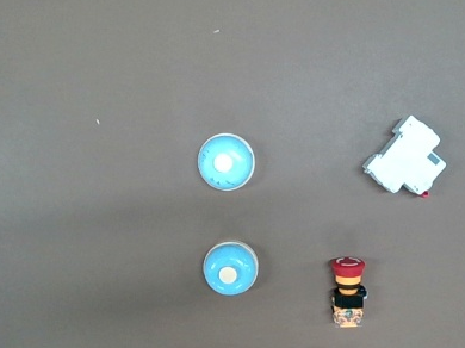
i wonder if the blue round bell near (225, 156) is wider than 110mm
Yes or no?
no
